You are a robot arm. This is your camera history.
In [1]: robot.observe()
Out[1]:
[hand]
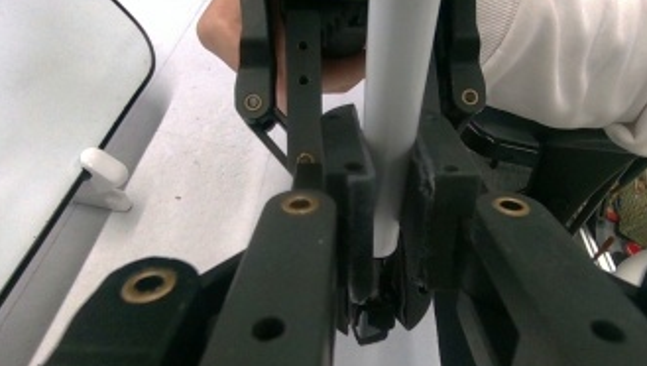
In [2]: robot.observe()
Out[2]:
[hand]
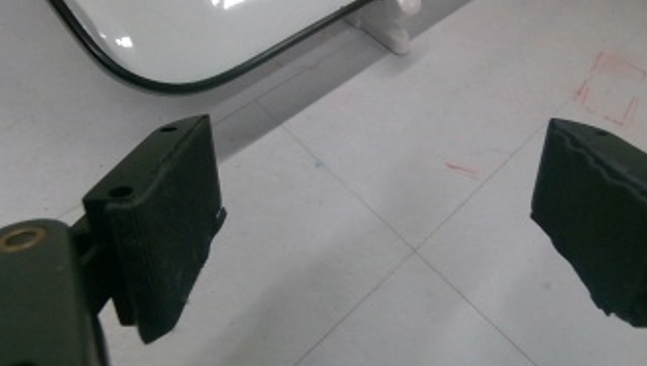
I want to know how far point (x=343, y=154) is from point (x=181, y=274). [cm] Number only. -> 9.7
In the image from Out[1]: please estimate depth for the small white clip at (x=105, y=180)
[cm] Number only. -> 21.4
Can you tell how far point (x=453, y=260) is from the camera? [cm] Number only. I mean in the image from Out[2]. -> 14.9
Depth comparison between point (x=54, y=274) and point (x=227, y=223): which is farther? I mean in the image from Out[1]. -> point (x=227, y=223)
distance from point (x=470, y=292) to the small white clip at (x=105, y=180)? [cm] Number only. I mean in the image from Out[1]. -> 19.2
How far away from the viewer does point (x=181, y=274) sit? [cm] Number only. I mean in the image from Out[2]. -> 8.7
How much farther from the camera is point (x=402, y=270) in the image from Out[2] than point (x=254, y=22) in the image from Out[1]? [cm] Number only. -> 2.1
